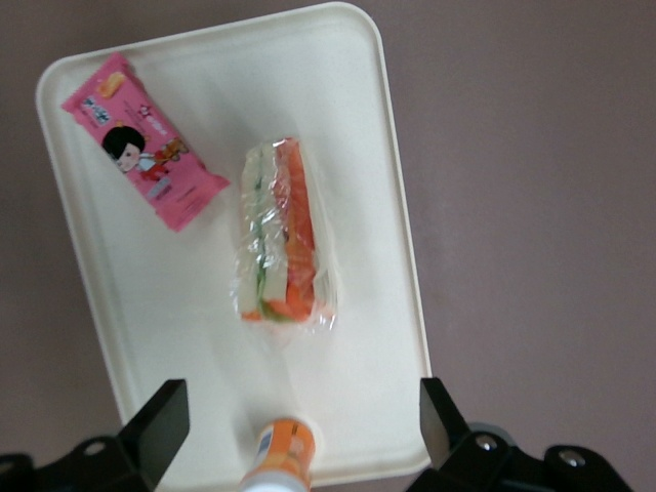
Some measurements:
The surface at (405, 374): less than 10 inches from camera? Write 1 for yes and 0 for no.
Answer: 0
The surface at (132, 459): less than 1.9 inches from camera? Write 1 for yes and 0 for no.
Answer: 0
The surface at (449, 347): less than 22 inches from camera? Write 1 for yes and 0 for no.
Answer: 1
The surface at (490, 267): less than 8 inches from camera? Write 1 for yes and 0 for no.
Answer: 0
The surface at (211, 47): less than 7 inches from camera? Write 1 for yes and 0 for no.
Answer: 0
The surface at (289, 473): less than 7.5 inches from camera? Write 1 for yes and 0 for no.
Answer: 0
